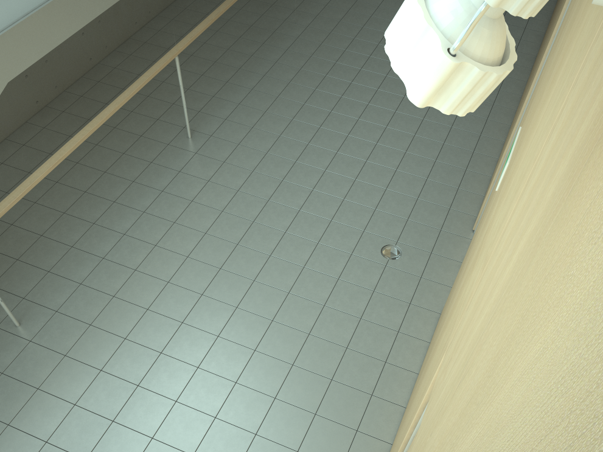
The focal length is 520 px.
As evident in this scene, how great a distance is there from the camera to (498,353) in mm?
566

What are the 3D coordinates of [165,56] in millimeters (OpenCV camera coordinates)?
(-1212, -1438, 5247)

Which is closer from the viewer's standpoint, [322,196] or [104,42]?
[322,196]

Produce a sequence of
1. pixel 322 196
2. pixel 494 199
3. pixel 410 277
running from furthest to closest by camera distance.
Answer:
pixel 322 196
pixel 410 277
pixel 494 199

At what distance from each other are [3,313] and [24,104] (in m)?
2.65

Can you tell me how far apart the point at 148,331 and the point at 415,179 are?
3.05 m

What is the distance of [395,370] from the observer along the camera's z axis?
3827 mm

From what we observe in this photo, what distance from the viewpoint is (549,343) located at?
1.19 ft

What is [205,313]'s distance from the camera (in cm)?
419

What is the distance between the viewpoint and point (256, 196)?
17.3 feet

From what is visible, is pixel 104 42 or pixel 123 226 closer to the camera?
pixel 123 226

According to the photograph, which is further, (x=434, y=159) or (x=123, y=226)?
(x=434, y=159)

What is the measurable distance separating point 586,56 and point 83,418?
3.58 metres

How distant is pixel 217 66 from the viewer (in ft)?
22.8

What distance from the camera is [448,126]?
6.20m

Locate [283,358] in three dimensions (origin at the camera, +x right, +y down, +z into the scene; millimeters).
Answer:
(-137, 989, 3882)

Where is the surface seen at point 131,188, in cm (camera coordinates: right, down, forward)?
(-163, -34, 528)

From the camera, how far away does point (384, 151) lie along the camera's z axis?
5837 mm

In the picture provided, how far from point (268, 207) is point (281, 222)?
240mm

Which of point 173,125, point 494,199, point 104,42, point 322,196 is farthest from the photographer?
point 104,42

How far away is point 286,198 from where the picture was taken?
5.25 metres

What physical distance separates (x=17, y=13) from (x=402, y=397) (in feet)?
11.8

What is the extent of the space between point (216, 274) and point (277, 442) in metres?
1.66
